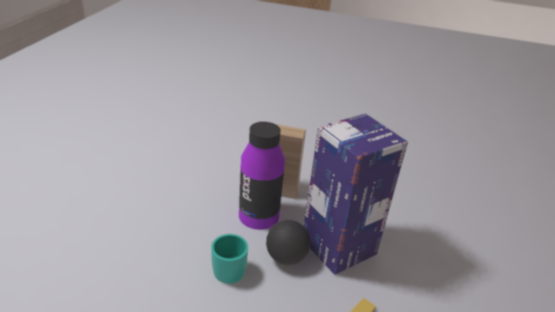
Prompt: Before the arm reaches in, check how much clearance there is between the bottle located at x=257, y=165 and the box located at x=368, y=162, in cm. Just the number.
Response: 3.4

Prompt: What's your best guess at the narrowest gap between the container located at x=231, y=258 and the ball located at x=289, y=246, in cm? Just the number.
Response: 2.0

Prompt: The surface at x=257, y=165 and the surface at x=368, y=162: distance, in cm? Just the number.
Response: 11.4

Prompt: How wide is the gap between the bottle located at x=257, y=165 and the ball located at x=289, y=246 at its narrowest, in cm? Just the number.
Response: 2.3

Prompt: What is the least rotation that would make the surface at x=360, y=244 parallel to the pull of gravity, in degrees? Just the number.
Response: 0

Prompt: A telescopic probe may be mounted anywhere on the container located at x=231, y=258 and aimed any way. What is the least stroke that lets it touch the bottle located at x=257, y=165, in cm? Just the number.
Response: 4.5

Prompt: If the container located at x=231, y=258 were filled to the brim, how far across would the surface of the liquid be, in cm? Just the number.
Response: 2.9

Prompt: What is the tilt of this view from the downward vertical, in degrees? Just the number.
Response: 56

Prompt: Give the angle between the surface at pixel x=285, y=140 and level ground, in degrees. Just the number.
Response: 90

